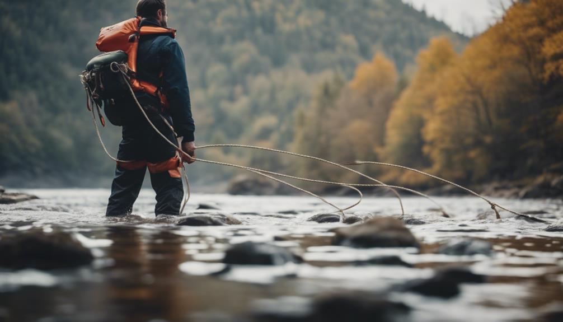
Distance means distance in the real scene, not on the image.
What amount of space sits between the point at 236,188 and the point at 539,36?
26.2 m

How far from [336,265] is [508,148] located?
92.5 ft

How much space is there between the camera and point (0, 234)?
467cm

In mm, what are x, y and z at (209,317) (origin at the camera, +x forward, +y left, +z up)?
(2250, 266, -578)

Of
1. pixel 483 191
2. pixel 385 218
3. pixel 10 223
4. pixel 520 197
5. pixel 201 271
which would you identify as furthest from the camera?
pixel 483 191

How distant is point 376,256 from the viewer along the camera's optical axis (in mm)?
3688

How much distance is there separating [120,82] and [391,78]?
133 feet

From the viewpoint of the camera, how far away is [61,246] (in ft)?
10.8

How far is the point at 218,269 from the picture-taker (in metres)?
3.30

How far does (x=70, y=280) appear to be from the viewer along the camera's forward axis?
2850 millimetres

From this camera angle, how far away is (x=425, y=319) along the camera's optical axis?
224cm

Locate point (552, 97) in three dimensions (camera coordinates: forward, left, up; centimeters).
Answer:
(2530, -1129, 266)

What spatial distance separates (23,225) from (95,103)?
58.3 inches

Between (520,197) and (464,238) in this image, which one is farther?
(520,197)

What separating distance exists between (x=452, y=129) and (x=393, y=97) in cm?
1352

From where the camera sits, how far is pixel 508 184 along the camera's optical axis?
27.4 metres

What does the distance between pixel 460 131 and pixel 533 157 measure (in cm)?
490

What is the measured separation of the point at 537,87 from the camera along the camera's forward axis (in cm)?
2553

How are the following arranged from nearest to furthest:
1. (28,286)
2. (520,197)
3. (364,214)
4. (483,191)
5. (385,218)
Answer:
(28,286) < (385,218) < (364,214) < (520,197) < (483,191)

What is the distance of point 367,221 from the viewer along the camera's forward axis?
14.9 ft

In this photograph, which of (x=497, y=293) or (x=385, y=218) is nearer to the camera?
(x=497, y=293)

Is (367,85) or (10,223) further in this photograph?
(367,85)

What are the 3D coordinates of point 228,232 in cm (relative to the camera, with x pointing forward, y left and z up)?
(537, 47, -63)
